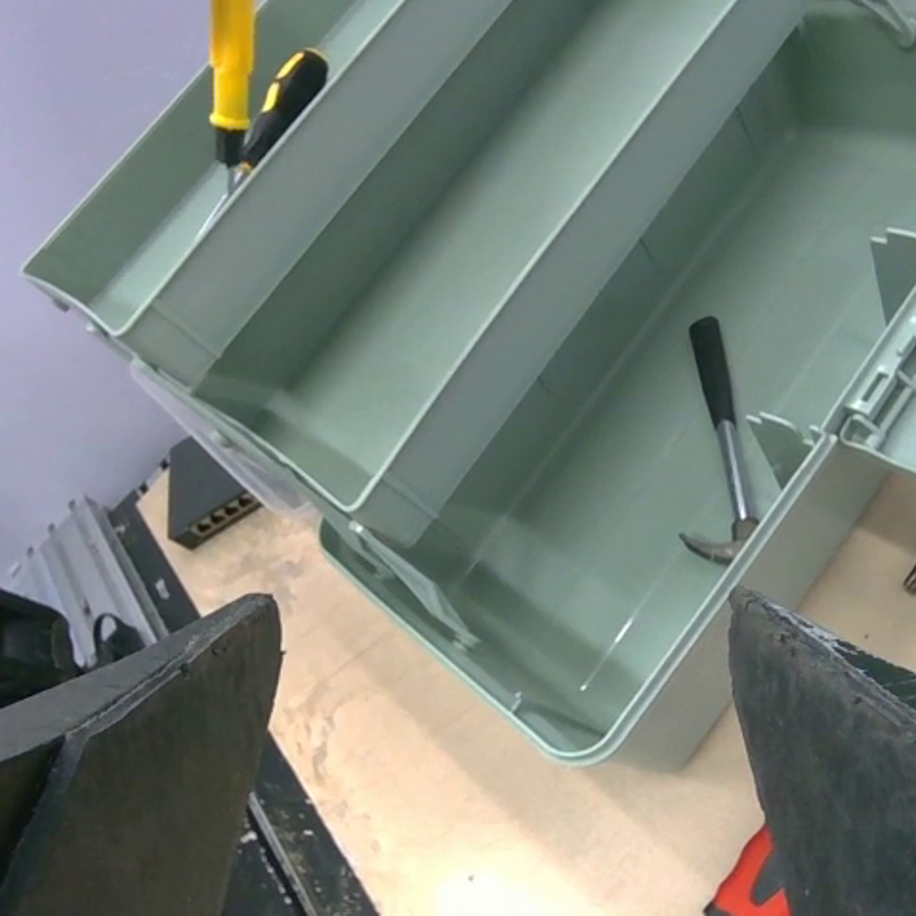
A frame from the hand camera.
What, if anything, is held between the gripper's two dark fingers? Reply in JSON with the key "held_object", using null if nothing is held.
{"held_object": null}
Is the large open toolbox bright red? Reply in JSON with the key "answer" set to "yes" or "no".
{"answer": "no"}
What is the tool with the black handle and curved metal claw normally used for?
Driving and pulling nails
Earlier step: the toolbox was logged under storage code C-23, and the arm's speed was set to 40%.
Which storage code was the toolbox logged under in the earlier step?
The toolbox was logged under storage code C-23.
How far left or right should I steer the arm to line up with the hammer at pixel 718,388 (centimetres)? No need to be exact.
right: 12 cm
